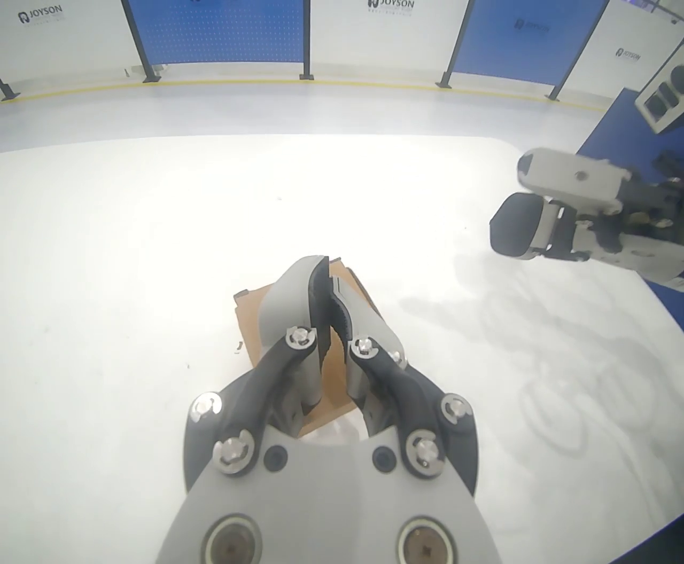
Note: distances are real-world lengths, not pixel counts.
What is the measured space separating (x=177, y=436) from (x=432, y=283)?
0.889 ft

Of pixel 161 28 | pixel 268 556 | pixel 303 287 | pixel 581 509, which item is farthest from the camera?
pixel 161 28

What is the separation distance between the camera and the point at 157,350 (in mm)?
218

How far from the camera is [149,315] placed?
0.776 ft

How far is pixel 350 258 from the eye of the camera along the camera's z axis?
295 millimetres

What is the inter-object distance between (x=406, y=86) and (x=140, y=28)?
8.494ft

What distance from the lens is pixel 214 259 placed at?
28.1 centimetres

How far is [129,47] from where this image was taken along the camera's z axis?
7.010ft

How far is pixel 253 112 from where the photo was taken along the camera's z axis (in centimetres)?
207.3

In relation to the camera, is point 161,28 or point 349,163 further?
point 161,28

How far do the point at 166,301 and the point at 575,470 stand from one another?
38.7 cm

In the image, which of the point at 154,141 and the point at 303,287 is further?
the point at 154,141

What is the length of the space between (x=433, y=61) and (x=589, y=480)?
351.0 centimetres

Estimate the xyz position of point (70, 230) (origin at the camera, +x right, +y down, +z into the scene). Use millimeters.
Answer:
(-319, -62, 292)

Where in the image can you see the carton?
(251, 313)

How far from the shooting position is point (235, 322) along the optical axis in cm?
23.9

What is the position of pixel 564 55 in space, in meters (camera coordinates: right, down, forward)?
(2.506, -2.451, 2.424)

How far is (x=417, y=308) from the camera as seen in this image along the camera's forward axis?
26.3 cm
